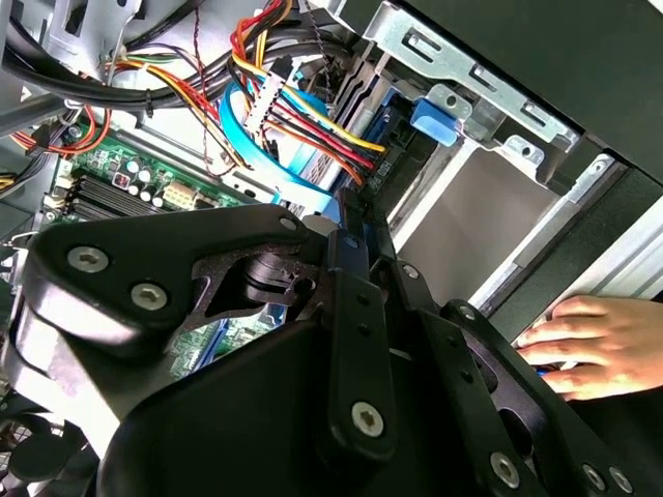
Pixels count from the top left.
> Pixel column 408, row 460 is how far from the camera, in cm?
About 7.0 cm
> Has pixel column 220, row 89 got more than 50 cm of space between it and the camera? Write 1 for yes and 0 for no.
0
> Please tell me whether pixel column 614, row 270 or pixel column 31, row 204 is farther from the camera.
Pixel column 614, row 270
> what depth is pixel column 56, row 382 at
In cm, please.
About 7.2 cm
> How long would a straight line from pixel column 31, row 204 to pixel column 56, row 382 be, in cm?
About 31.4 cm
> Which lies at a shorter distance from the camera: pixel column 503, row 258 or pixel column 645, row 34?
Pixel column 645, row 34
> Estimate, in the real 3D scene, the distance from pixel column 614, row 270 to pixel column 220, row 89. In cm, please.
About 37.9 cm
